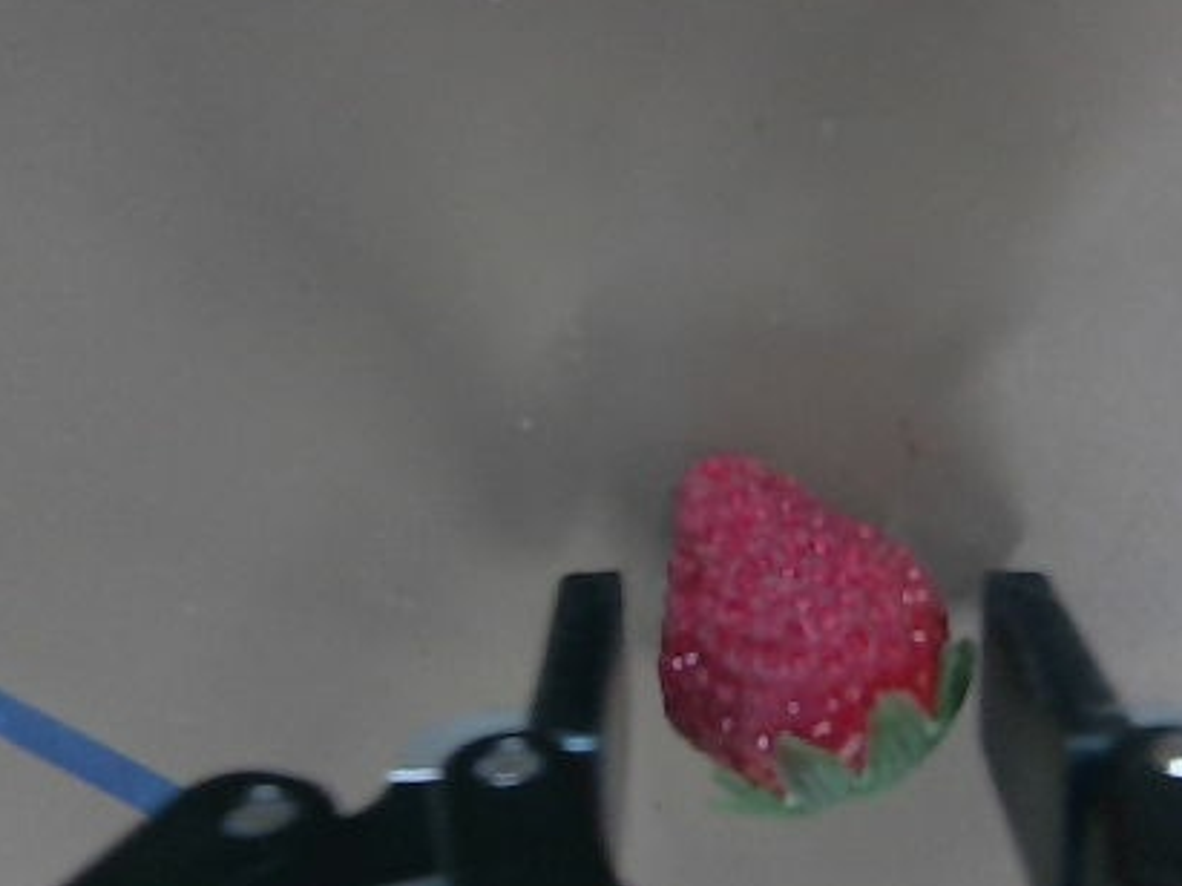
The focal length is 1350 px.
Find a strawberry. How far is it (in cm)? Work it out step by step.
Pixel: (809, 668)
Opposite edges: (676, 496), (902, 776)
Size in pixels = sqrt((902 - 676)^2 + (776 - 496)^2) = 360 px
Actual size ≈ 3.7 cm
Depth = focal length * actual size / size in pixels = 1350 * 3.7 / 360 = 13.9 cm
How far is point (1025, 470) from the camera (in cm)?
14.4
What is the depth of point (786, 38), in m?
0.121
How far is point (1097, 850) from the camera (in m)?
0.106
